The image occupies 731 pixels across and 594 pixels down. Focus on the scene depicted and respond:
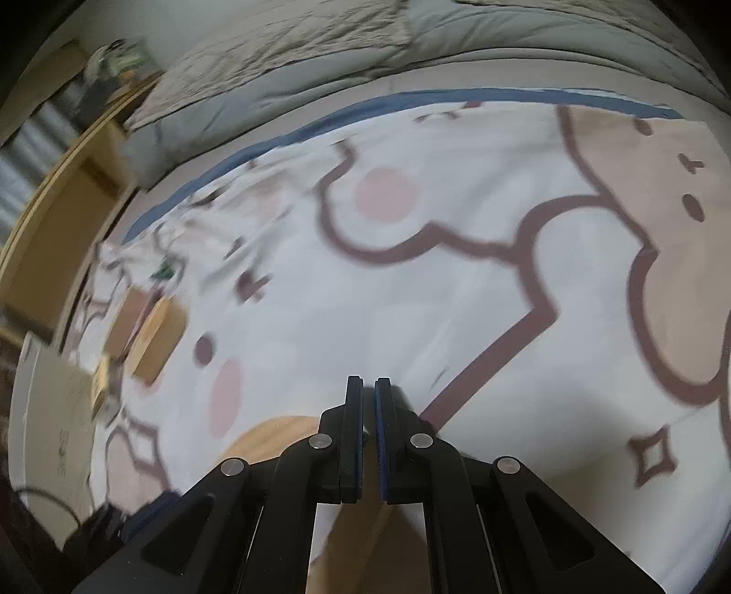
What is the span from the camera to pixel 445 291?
0.127 m

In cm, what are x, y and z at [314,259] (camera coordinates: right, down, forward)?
(-3.2, -3.3, 16.4)

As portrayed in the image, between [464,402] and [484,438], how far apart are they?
0.017 metres

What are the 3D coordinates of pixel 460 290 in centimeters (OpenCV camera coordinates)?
(4.2, -1.1, 12.4)

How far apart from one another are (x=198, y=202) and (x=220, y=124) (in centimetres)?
33.8

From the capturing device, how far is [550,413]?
3.47 inches

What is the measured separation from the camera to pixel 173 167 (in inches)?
20.18

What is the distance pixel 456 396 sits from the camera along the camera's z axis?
0.106 metres

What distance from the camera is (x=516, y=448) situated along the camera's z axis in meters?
0.088

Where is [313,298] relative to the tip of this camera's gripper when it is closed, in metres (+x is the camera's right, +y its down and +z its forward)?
(-0.031, -0.046, 0.023)

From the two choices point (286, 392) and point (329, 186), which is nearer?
point (286, 392)

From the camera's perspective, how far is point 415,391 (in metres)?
0.113

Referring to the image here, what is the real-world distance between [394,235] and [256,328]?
96 millimetres

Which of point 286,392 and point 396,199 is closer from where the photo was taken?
point 286,392

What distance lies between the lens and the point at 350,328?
0.447ft

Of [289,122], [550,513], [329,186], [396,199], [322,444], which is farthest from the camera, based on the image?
[289,122]

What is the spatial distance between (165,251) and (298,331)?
244 millimetres

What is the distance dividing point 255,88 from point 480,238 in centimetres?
53.9

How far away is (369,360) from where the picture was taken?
0.414 ft

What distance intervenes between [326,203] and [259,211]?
6.2 centimetres

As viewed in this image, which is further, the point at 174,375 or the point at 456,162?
the point at 174,375

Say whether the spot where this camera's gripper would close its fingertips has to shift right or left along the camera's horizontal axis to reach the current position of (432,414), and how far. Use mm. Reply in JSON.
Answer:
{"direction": "right", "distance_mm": 25}

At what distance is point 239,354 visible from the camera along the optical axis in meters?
0.155

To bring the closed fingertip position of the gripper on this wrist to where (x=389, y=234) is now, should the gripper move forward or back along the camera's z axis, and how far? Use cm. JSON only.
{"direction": "forward", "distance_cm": 2.2}

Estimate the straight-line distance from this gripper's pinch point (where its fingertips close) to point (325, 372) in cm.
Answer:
2.3

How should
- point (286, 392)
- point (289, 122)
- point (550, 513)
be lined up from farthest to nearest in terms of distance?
point (289, 122) > point (286, 392) > point (550, 513)

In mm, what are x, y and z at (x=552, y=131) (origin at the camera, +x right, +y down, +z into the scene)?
(128, -127, 134)
